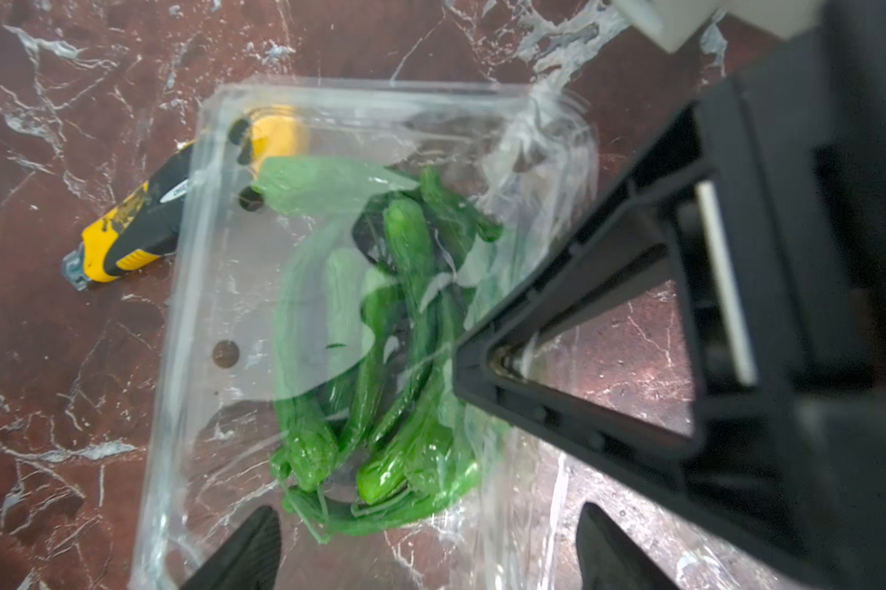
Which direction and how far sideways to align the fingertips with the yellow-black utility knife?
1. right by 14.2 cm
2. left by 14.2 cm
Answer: 2. left by 14.2 cm
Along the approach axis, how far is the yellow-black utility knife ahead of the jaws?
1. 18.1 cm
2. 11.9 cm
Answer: 2. 11.9 cm
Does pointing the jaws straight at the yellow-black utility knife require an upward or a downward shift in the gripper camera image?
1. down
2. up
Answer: 2. up
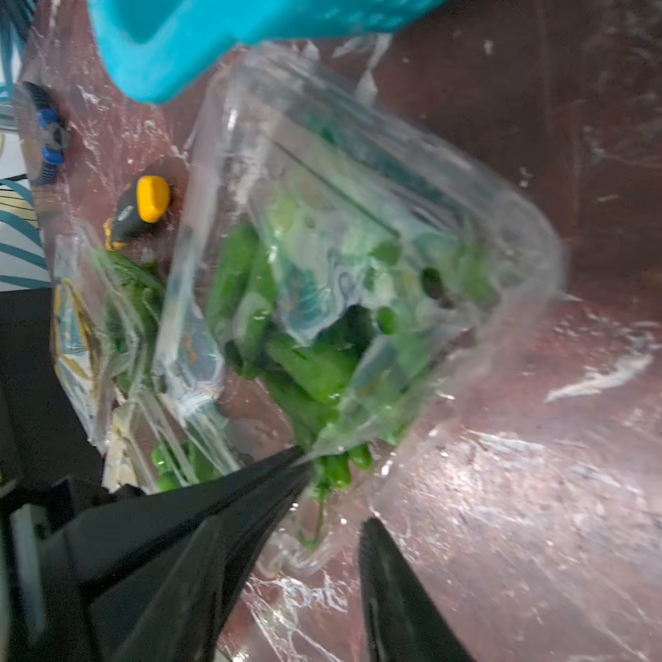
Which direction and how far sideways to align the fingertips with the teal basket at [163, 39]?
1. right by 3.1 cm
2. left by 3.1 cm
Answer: 2. left by 3.1 cm
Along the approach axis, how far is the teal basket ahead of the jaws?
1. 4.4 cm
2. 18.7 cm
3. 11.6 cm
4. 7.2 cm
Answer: 1. 4.4 cm
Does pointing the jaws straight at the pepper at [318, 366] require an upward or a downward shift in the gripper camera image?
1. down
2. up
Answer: 2. up
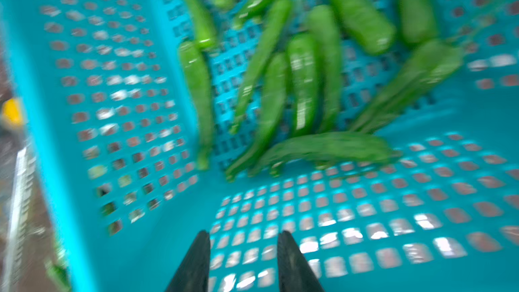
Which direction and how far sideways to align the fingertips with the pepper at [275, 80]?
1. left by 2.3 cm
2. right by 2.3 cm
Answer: 2. right by 2.3 cm
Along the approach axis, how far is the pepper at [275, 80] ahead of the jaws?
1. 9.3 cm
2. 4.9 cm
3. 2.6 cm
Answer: 1. 9.3 cm
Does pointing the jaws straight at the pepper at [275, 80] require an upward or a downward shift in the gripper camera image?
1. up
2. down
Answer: 1. up
